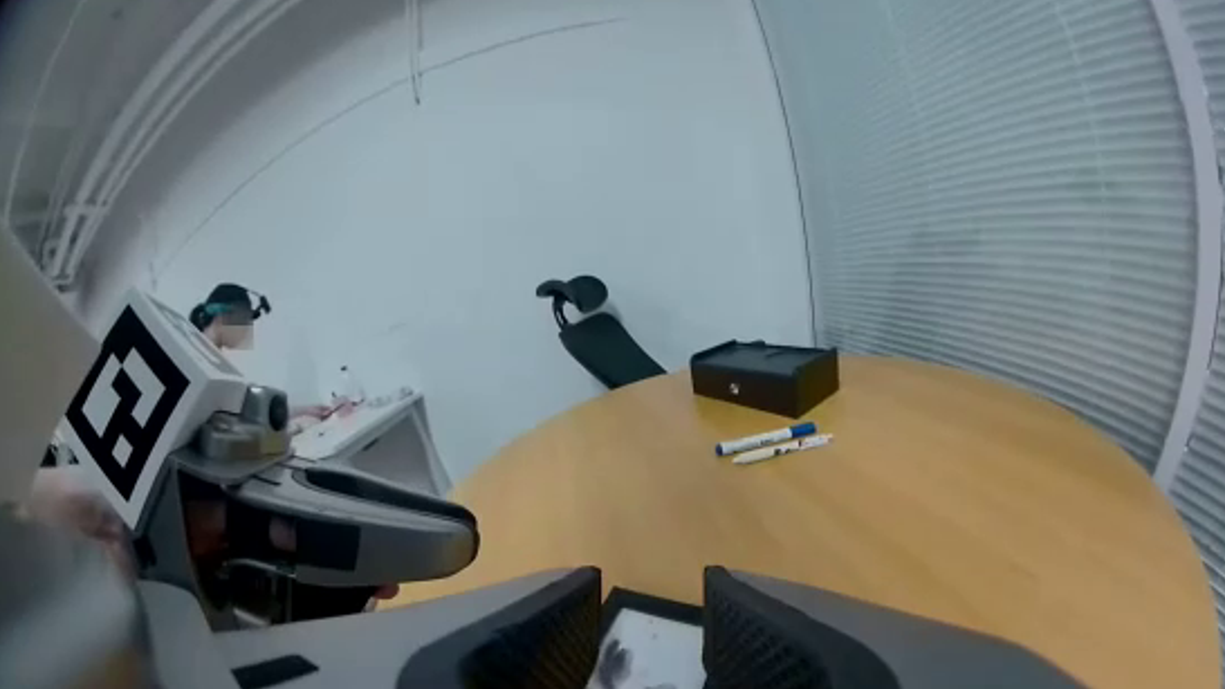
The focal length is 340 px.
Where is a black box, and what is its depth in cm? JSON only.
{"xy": [775, 380], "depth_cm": 52.1}
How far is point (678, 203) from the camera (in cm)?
130.4
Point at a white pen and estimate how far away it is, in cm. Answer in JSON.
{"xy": [820, 438], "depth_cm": 43.5}
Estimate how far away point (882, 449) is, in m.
0.39
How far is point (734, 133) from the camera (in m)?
1.20
